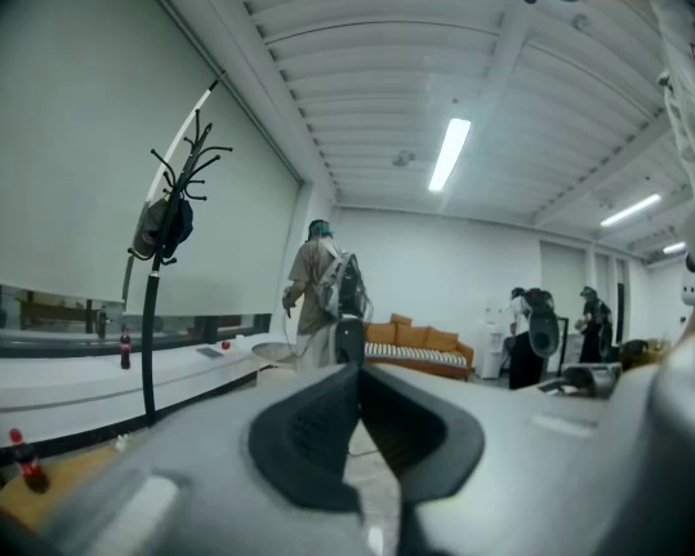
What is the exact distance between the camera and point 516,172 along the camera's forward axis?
6.186ft

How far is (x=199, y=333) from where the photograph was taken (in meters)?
1.53

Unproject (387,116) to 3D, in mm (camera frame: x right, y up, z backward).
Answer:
(425, 1722, -1684)

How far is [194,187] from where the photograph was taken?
1.15 m

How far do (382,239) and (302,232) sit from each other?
1473 millimetres

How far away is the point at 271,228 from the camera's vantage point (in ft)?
7.15

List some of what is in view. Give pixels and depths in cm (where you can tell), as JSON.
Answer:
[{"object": "coat stand", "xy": [152, 310]}, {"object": "standing person", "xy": [317, 289], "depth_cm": 124.8}]

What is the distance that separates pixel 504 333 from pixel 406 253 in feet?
6.93

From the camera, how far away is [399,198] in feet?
10.91

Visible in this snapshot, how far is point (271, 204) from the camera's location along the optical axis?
2099 millimetres

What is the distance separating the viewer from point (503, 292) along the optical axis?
2.81 metres

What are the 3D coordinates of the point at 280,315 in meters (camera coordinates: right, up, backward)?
(-0.858, -0.484, -2.411)

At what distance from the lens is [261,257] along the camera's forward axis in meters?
2.07

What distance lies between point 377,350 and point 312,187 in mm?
2503

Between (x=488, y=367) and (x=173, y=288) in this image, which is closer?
(x=173, y=288)

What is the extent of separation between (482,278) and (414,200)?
1.82m

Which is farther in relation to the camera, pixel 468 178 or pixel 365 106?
pixel 468 178

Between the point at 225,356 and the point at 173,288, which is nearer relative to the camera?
the point at 173,288
